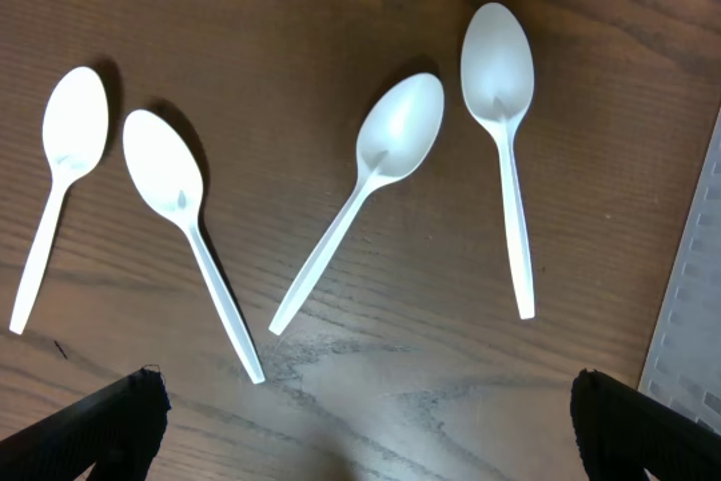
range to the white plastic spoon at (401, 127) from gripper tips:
16 centimetres.
